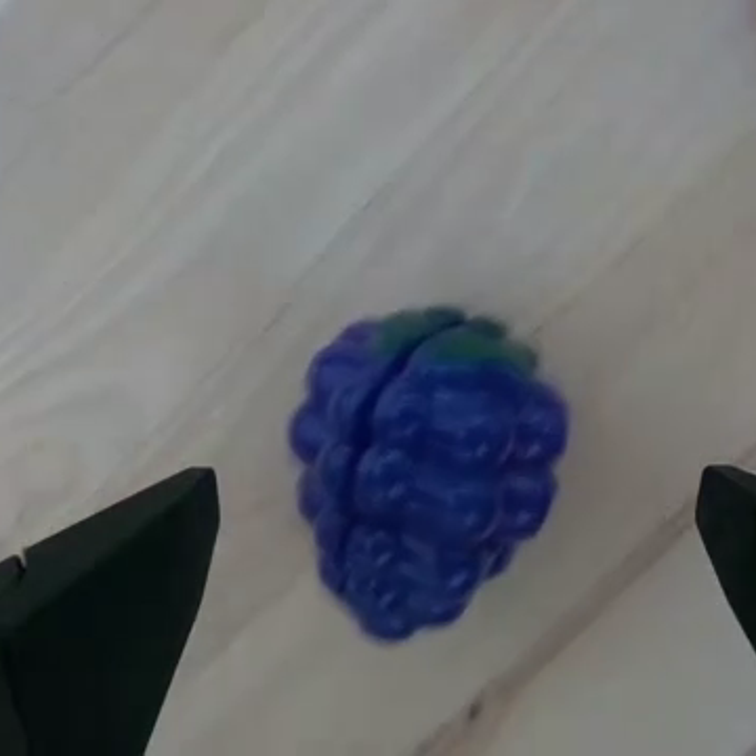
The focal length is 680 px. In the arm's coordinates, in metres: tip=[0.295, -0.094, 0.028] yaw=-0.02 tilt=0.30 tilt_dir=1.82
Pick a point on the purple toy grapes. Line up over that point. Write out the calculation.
Purple toy grapes: at (429, 498)
Going straight down, the gripper lands at: (465, 502)
Offset right in the image ≈ -0.006 m
Offset up in the image ≈ 0.001 m
Image right, in the arm's axes = (cos(yaw), sin(yaw)) = (cos(-0.02), sin(-0.02)) = (1.000, -0.020)
Image up, in the arm's axes = (-sin(yaw), cos(yaw)) = (0.020, 1.000)
Move = offset right × image right + offset up × image up = -0.006 × (1.000, -0.020) + 0.001 × (0.020, 1.000) = (-0.006, 0.001) m
Goal = tip + move = (0.295, -0.094) + (-0.006, 0.001) = (0.289, -0.093) m
Length of the move = √((-0.006)² + 0.001²) = 0.006 m
Lined up before the move (within 0.02 m)? 0.006 < 0.02, so yes
